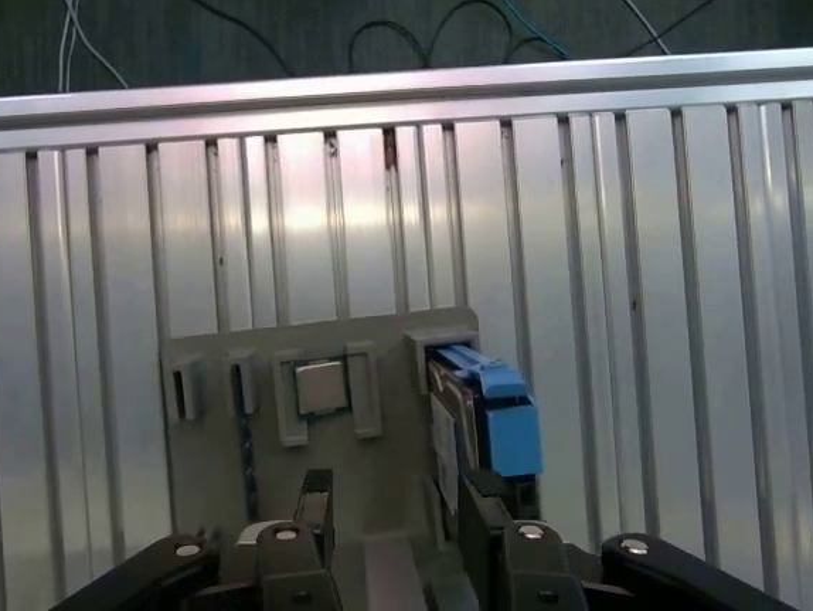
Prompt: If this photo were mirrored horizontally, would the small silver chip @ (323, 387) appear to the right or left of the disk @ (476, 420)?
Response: Right

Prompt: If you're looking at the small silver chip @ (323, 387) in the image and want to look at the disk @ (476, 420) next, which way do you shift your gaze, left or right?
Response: Right

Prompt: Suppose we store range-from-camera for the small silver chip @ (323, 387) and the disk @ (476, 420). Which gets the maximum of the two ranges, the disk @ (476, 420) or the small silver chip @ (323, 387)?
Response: The small silver chip

